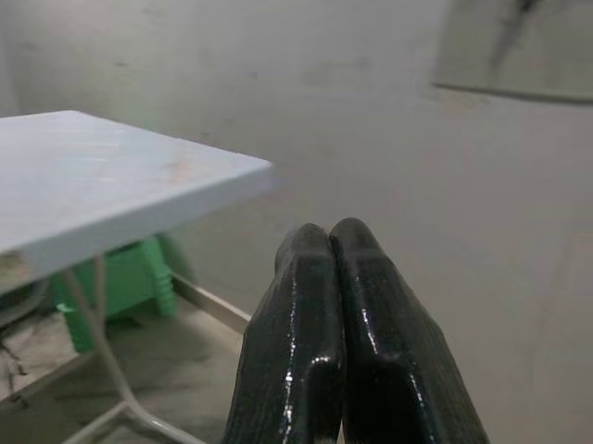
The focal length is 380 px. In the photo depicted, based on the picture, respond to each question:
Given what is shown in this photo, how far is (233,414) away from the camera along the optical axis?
5.6 cm

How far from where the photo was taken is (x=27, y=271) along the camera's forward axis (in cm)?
36.7

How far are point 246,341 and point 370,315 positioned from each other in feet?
0.071

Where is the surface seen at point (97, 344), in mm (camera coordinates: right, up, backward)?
(-445, -272, -831)

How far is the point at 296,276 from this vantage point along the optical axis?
70mm

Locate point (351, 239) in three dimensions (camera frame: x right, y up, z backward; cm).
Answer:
(1.2, -0.4, -8.5)

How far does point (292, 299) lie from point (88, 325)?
35.92 inches

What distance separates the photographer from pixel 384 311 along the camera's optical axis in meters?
0.063

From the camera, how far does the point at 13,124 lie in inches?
35.44

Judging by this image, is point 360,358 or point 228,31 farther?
point 228,31

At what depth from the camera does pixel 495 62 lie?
57.3 centimetres

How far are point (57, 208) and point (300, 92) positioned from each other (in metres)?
0.543

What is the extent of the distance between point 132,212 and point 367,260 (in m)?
0.421

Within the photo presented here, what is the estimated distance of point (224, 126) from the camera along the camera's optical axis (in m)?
0.971

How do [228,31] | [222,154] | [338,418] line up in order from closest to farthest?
[338,418], [222,154], [228,31]

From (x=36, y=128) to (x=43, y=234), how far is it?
0.652 m

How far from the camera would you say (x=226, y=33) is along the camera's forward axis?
2.857 ft

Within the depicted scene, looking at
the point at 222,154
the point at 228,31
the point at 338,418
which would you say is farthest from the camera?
the point at 228,31

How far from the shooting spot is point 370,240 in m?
0.086

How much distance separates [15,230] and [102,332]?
52.4 cm

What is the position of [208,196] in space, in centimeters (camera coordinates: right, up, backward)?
(-12.3, 3.5, -51.2)

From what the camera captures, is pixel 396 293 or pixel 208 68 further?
pixel 208 68

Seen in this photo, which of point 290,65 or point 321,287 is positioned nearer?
point 321,287
